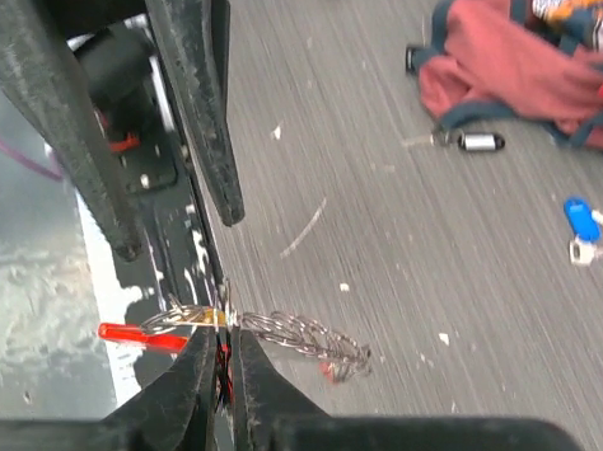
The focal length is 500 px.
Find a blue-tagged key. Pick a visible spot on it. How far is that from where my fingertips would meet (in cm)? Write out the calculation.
Where the fingertips would meet: at (223, 336), depth ≈ 14.9 cm
Blue-tagged key: at (587, 229), depth ≈ 48.0 cm
Forward = object depth - fingertip depth = 48.0 - 14.9 = 33.1 cm
Right of the fingertips ≈ 34.8 cm
Down from the fingertips ≈ -6.4 cm
Distance = √(forward² + right² + down²) = √(33.1² + 34.8² + (-6.4)²) = 48.5 cm
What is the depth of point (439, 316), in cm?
48.3
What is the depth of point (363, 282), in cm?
50.1
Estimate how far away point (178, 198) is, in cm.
54.9
